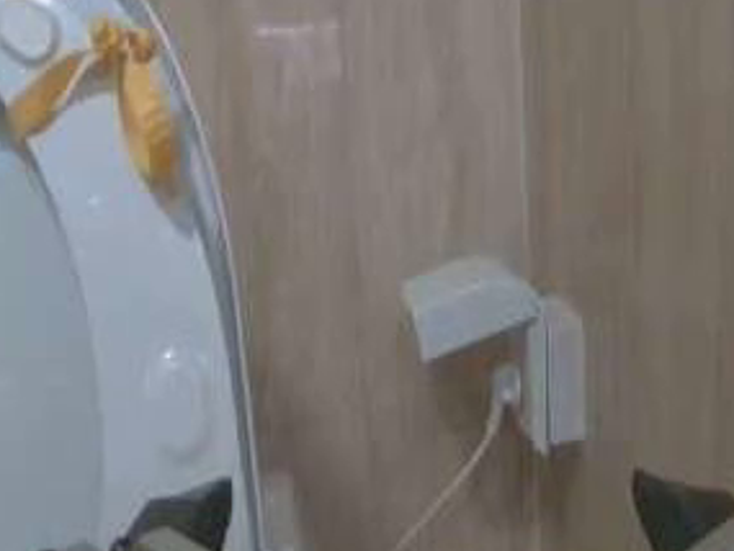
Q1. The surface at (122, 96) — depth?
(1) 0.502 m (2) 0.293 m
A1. 1

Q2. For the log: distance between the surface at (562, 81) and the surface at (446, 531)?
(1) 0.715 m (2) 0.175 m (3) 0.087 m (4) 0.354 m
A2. 4

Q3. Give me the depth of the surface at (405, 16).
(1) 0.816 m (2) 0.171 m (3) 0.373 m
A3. 1

